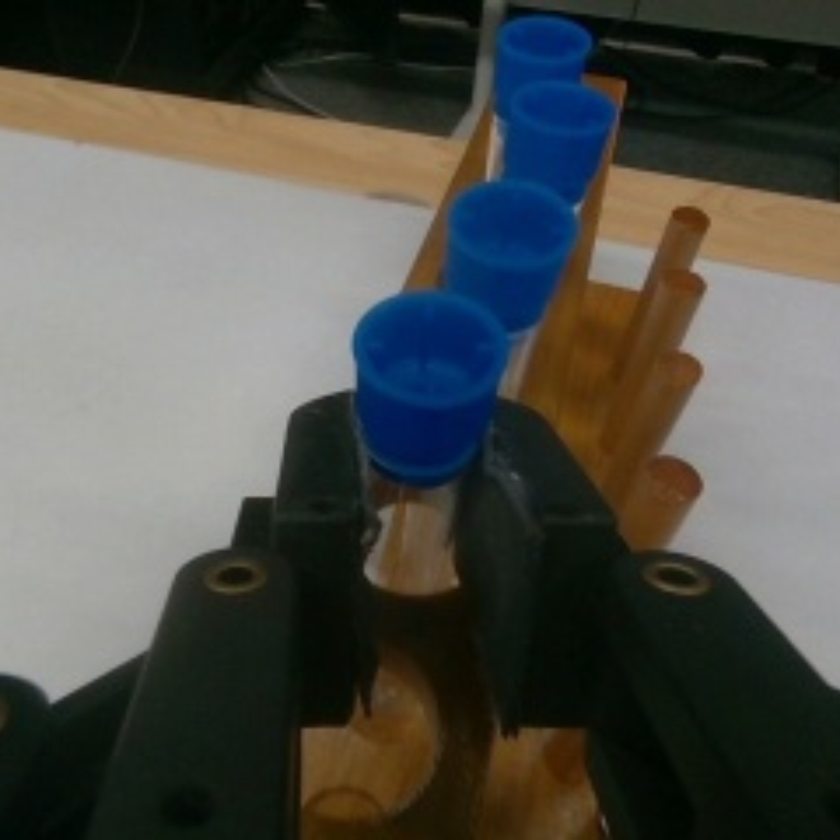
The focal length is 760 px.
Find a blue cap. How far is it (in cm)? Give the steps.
Position in the image: (432, 348)
Edge pixels: (430, 292), (430, 484)
Apparent span = 484 − 292 = 192 px
Physical span ≈ 1.9 cm
Distance from the camera = focal length × physical span ÷ apparent span = 760 × 1.9 ÷ 192 = 7.5 cm
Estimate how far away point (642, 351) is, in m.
0.186
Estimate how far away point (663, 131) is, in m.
1.638
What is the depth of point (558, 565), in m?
0.073
